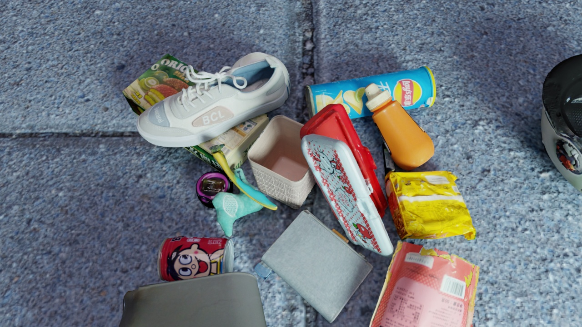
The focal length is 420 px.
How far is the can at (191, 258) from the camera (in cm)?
58.7
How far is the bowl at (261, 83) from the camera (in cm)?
75.0
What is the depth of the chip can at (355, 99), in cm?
71.8
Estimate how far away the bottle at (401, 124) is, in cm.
66.3
